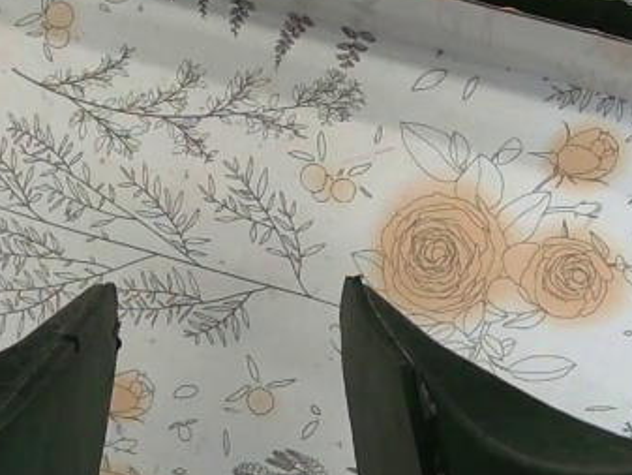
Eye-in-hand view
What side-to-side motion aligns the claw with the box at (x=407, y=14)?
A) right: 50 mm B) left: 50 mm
A) right: 50 mm

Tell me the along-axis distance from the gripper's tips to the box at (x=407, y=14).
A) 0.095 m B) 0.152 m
A) 0.095 m

